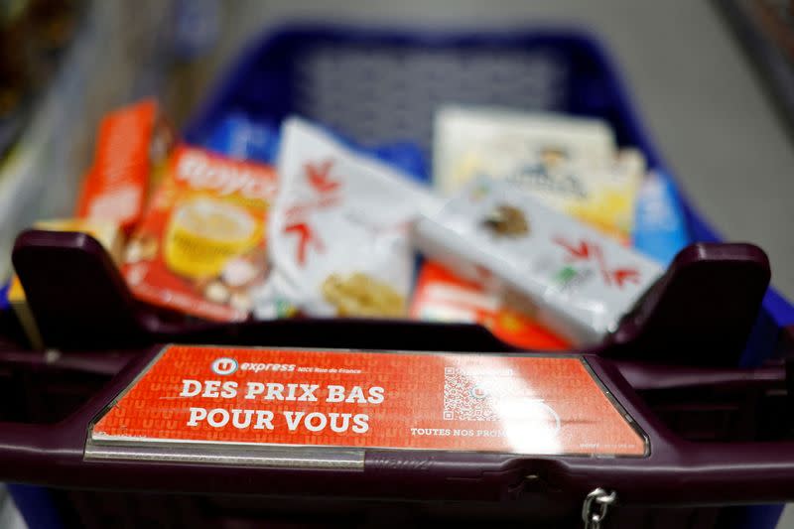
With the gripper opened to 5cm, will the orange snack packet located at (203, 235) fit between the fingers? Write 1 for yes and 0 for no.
0

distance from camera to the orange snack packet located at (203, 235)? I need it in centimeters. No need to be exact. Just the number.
86

